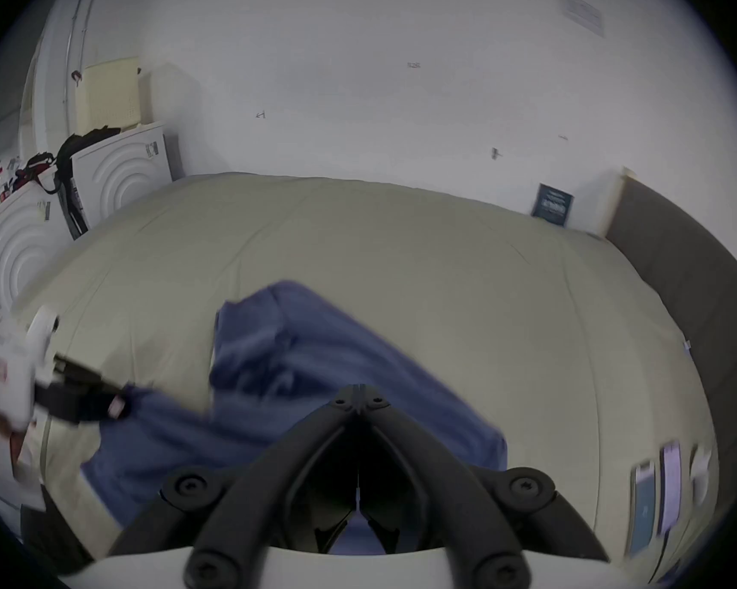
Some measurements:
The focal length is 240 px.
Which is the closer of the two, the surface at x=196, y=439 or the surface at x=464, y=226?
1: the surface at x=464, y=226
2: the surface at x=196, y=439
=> 2: the surface at x=196, y=439
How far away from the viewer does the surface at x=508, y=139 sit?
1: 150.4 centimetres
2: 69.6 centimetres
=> 2: 69.6 centimetres
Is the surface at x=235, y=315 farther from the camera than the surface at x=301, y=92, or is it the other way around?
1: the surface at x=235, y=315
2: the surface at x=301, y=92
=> 2: the surface at x=301, y=92
